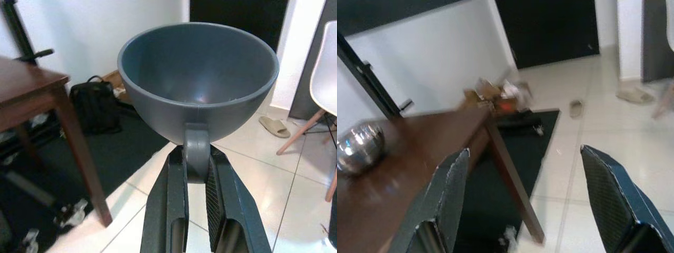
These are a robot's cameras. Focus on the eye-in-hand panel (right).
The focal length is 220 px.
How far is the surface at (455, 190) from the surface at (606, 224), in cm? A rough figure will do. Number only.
6

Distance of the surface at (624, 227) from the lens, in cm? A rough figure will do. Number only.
7

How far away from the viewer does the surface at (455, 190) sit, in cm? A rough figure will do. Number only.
9

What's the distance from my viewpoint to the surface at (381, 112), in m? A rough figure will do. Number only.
1.16

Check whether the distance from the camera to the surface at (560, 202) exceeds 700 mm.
yes

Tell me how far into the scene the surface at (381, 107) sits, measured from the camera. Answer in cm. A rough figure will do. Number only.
105

